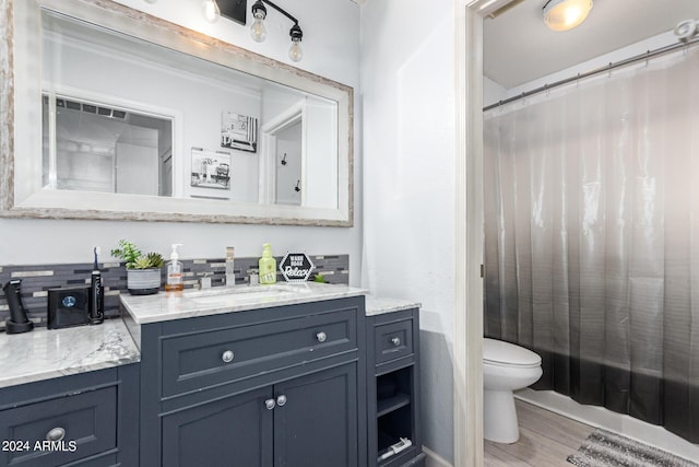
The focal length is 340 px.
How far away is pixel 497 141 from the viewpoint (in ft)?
8.17

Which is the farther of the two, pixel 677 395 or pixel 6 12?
pixel 677 395

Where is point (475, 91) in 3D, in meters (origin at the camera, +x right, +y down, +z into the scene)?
(0.53, -0.60, 1.42)

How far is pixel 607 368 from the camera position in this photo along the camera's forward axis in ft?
6.41

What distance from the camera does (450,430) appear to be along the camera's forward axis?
57.7 inches

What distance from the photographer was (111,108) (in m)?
1.27

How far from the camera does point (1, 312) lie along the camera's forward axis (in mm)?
1048

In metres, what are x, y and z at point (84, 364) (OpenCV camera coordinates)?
(-0.59, 0.29, 0.75)

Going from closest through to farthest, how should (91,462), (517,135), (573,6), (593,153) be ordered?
(91,462)
(573,6)
(593,153)
(517,135)

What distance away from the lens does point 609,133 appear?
6.41ft

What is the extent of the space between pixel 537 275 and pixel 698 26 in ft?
5.05

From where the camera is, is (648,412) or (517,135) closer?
(648,412)

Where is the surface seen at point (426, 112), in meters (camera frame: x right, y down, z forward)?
(0.36, -0.57, 1.59)

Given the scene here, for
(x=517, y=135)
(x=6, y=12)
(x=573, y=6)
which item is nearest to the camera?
(x=6, y=12)

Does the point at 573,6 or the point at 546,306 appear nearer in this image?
the point at 573,6

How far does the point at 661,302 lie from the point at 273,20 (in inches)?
96.5

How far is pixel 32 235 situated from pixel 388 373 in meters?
1.43

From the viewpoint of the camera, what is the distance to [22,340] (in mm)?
944

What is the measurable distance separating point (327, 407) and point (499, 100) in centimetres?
256

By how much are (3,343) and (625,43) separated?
321cm

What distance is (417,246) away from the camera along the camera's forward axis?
1.63 metres

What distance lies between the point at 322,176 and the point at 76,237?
109 centimetres

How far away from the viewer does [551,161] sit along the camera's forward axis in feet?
7.23
